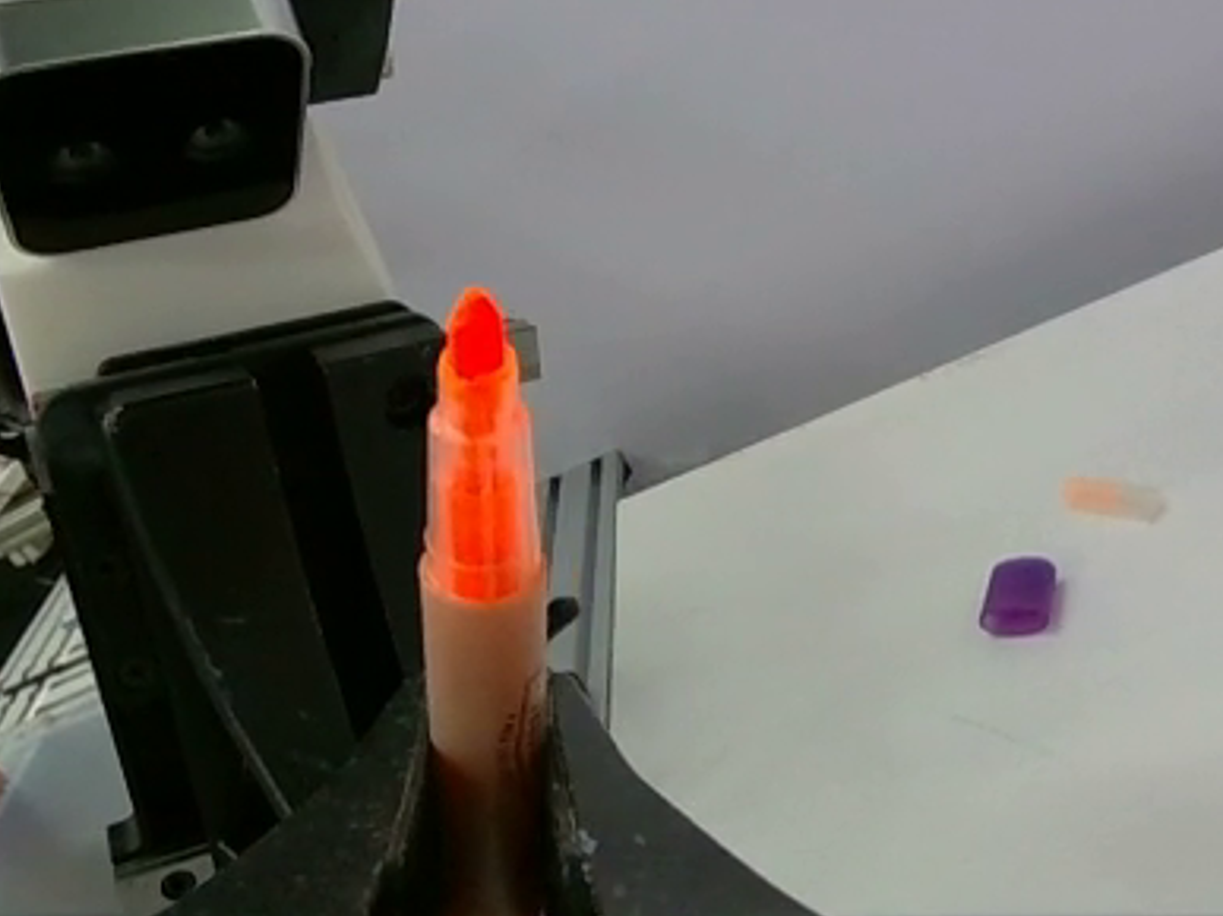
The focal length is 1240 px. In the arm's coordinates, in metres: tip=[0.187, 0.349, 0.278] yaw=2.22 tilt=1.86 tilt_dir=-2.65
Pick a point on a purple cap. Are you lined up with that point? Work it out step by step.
Purple cap: pixel (1019, 598)
Where the gripper would land if lowered straight down: below the image
Error right in the image ≈ 0.098 m
Error up in the image ≈ 0.288 m
Image right, in the arm's axes = (cos(yaw), sin(yaw)) = (cos(2.22), sin(2.22)) = (-0.605, 0.797)
Image up, in the arm's axes = (-sin(yaw), cos(yaw)) = (-0.797, -0.605)
Move = error right × image right + error up × image up = 0.098 × (-0.605, 0.797) + 0.288 × (-0.797, -0.605) = (-0.289, -0.096) m
Goal = tip + move = (0.187, 0.349) + (-0.289, -0.096) = (-0.102, 0.253) m
Length of the move = √((-0.289)² + (-0.096)²) = 0.305 m
Lined up (within 0.02 m)? 0.305 ≥ 0.02, so no
